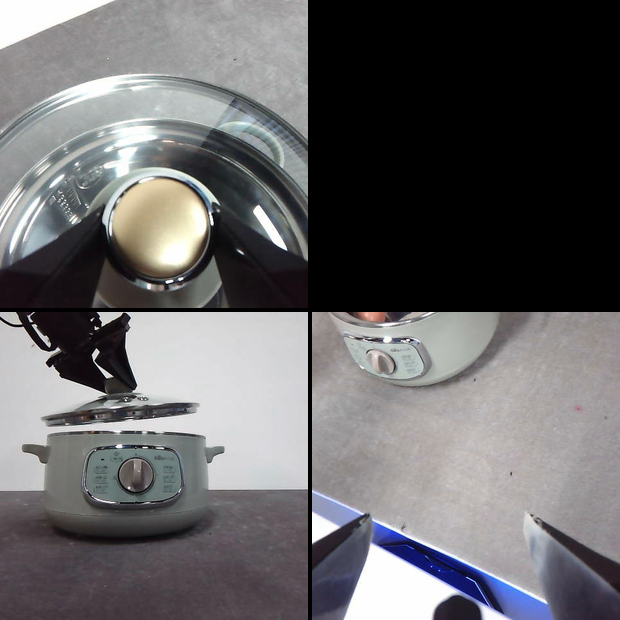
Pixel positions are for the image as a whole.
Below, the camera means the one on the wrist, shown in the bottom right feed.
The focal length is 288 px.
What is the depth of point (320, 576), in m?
0.085
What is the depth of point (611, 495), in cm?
35.1
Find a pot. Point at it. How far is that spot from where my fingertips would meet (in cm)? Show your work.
Where the fingertips would meet: at (453, 520), depth ~ 13.4 cm
Pot: at (436, 350), depth ~ 37.6 cm
Forward = object depth - fingertip depth = 37.6 - 13.4 = 24.2 cm
Right of the fingertips ~ -2.2 cm
Down from the fingertips ~ -17.4 cm
Straight-line distance = sqrt(forward**2 + right**2 + down**2) = sqrt(24.2**2 + (-2.2)**2 + (-17.4)**2) = 29.9 cm
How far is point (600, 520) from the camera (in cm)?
34.3
